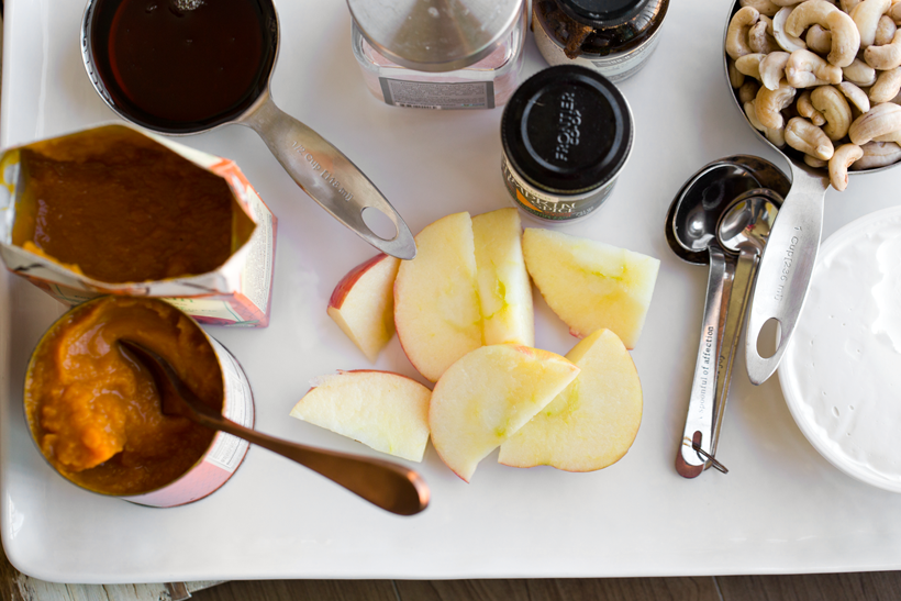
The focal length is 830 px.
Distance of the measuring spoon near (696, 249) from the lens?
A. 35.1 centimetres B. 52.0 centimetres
A
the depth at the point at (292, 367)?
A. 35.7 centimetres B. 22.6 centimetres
A
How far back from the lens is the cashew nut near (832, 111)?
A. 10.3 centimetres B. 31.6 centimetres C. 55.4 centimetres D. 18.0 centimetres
B
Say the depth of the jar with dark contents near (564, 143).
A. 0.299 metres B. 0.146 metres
A
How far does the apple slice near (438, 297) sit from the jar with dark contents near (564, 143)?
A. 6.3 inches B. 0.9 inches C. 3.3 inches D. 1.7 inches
C
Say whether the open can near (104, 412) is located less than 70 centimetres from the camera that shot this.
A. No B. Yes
B
